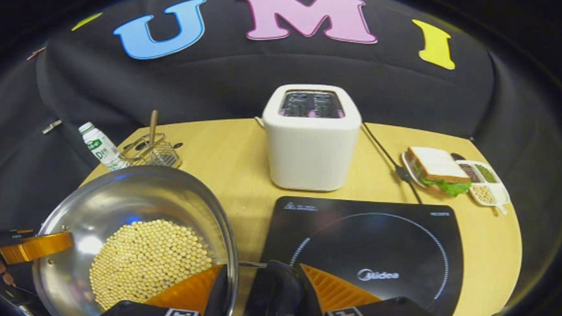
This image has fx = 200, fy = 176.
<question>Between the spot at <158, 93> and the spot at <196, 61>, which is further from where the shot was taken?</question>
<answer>the spot at <158, 93></answer>
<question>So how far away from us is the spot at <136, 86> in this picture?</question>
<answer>556mm</answer>
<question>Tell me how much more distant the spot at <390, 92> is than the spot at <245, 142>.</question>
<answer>86mm</answer>
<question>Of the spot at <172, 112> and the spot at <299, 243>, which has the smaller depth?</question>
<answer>the spot at <299, 243></answer>
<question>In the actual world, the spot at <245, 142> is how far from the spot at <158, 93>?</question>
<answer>515mm</answer>
